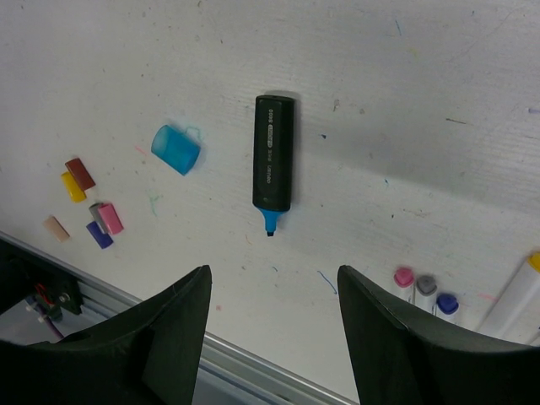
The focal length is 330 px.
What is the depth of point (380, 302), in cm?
10.0
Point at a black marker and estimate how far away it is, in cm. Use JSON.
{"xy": [274, 110], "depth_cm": 19.6}
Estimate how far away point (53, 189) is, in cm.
35.5
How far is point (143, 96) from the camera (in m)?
0.245
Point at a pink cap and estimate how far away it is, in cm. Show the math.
Pixel: (107, 213)
Edge pixels: (103, 204), (118, 233)
Apparent size = √((118 − 103)² + (233 − 204)²) = 33 px
Real size ≈ 3.3 cm
Distance = focal length × real size / apparent size = 330 × 3.3 / 33 = 33.0 cm
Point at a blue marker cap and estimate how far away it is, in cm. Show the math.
Pixel: (102, 238)
Edge pixels: (91, 222), (107, 245)
Apparent size = √((107 − 91)² + (245 − 222)²) = 28 px
Real size ≈ 2.9 cm
Distance = focal length × real size / apparent size = 330 × 2.9 / 28 = 34.2 cm
